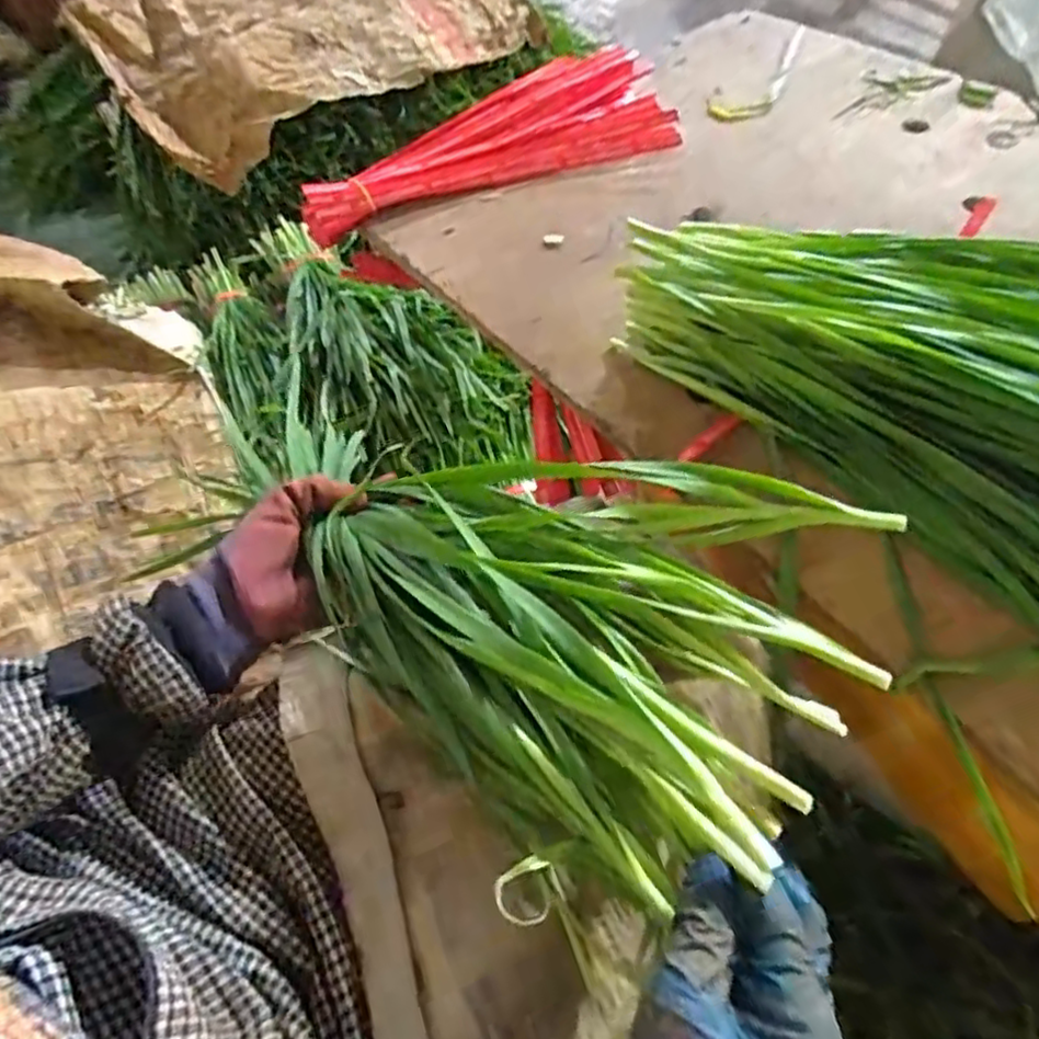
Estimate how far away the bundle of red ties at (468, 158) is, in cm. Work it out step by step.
Opposite edges: (303, 220), (677, 112)
Real size ~ 34.4 cm
Apparent size = sqrt((677 - 303)**2 + (220 - 112)**2) = 389 px
Focal length ~ 720 px
Depth = focal length * real size / apparent size = 720 * 34.4 / 389 = 63.7 cm
